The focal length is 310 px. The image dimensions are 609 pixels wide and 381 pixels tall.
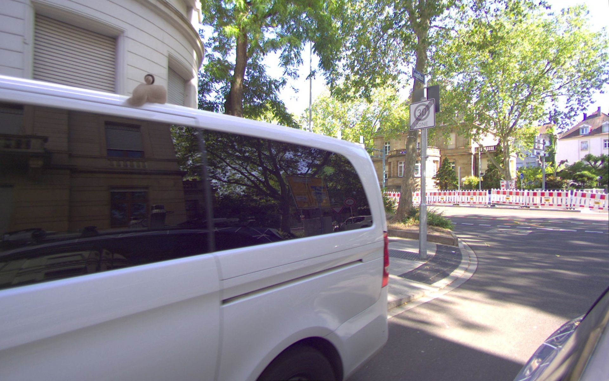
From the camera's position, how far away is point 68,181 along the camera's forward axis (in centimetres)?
101

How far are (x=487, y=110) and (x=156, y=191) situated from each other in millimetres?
38593

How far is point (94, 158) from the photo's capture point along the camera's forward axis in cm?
110

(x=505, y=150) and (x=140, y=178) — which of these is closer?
(x=140, y=178)

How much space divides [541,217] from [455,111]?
28967mm

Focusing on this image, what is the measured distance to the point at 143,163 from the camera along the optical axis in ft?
4.10

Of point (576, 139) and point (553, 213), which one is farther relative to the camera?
point (576, 139)

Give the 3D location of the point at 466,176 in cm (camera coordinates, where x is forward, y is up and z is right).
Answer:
(4090, 126, 2157)

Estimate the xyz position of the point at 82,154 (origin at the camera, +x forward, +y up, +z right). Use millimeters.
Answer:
(1057, 105, -733)

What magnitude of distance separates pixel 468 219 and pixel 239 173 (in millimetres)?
15746

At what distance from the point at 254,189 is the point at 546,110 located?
1593 inches

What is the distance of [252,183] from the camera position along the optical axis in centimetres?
148

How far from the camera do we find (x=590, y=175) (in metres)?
32.6

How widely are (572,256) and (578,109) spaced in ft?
101

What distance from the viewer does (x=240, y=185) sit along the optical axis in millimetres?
1467

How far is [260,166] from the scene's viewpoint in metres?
1.54

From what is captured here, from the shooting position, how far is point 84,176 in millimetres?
1083

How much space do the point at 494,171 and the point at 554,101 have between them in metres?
9.28

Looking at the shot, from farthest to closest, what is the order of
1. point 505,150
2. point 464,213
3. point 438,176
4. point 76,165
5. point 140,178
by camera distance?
point 438,176
point 505,150
point 464,213
point 140,178
point 76,165

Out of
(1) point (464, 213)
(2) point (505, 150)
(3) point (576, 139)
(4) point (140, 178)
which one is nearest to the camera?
(4) point (140, 178)

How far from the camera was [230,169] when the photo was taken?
1445 millimetres

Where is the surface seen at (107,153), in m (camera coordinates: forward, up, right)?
(1.16, 0.12, -0.71)

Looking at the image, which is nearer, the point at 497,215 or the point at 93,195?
the point at 93,195
